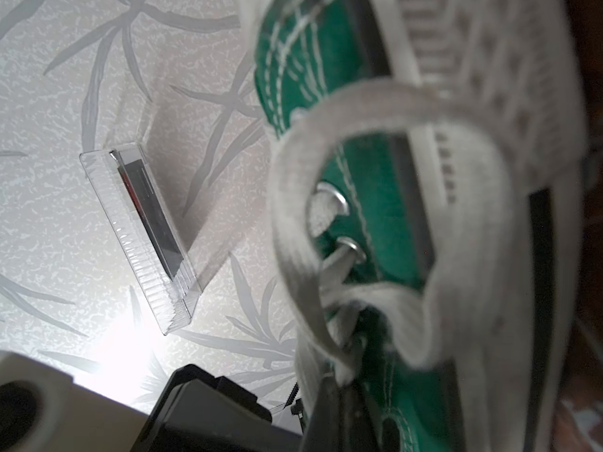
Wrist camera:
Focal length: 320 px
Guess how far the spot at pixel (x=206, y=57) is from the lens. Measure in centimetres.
65.2 cm
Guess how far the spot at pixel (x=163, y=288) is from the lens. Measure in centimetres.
66.0 cm
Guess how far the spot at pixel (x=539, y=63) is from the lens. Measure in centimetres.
3.7 cm
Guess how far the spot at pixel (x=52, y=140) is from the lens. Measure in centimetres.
68.5 cm
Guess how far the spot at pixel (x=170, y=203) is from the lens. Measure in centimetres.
73.5 cm
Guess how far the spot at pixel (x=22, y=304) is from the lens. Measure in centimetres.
78.1 cm
